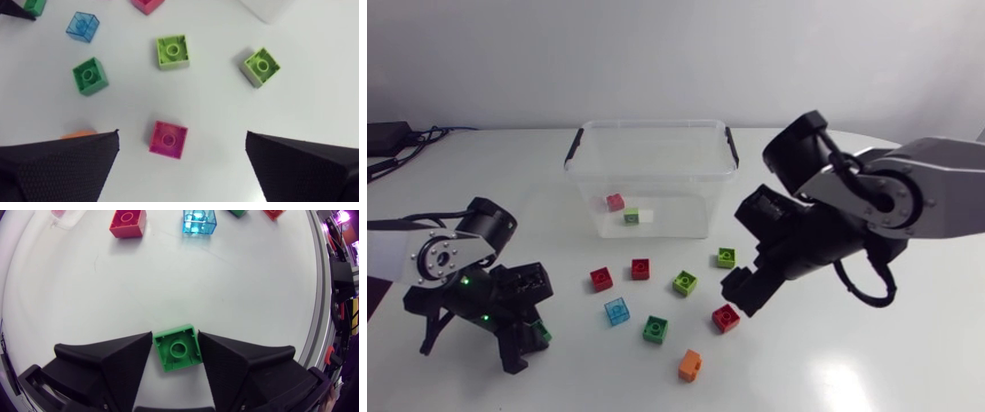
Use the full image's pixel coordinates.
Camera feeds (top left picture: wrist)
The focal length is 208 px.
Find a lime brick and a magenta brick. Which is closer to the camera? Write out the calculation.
Lime brick: pixel (172, 50), depth ≈ 22.4 cm
Magenta brick: pixel (168, 139), depth ≈ 20.0 cm
Depths: 20.0 < 22.4
Closer: magenta brick
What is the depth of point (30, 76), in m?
0.236
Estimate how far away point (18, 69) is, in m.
0.239
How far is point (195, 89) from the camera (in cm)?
22.7
